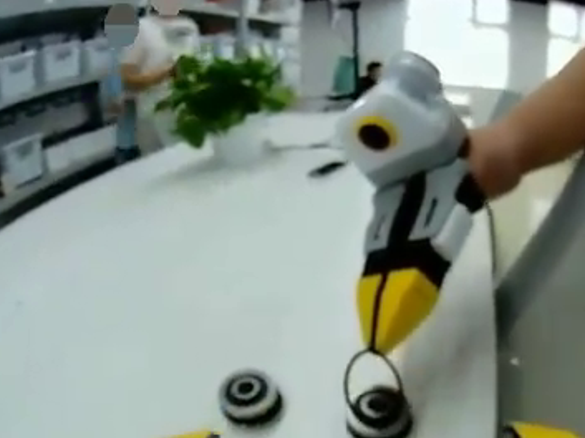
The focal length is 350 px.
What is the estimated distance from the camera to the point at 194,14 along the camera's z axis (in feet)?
9.166

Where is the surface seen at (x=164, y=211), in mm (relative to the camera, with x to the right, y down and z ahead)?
(-247, -20, 651)

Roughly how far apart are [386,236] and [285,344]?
0.128 metres

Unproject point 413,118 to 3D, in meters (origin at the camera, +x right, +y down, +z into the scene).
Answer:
(0.073, -0.065, 0.208)

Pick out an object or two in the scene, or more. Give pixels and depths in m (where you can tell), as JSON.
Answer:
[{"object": "thin black rubber ring", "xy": [372, 367]}, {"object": "potted plant", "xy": [217, 97], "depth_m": 0.815}]

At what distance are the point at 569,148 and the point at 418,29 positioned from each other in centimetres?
507.2

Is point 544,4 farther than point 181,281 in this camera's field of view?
Yes

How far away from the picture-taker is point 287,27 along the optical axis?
4.157 metres

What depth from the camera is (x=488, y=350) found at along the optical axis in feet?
0.783

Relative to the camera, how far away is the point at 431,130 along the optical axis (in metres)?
0.206

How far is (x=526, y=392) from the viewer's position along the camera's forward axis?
211 mm

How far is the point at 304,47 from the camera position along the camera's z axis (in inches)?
175.97

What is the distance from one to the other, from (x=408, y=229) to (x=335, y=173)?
52.1cm

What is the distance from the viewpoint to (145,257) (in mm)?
473

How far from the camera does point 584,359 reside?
0.176 metres

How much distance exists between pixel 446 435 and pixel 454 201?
0.493 ft

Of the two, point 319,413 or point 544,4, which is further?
point 544,4

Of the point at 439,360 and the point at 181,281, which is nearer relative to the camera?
the point at 439,360
